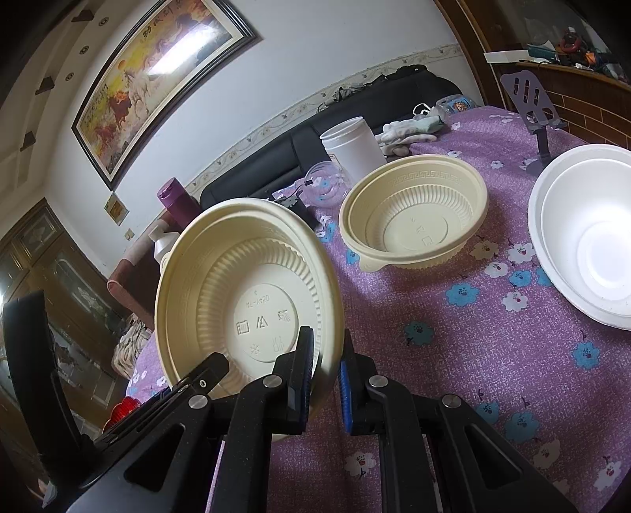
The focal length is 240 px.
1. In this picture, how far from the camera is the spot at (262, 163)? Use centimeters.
Approx. 136 centimeters
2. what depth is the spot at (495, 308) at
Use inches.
Approx. 6 inches
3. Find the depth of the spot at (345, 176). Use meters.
Approx. 0.38 meters
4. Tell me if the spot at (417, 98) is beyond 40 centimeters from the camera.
Yep
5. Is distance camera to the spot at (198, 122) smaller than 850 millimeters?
Nope
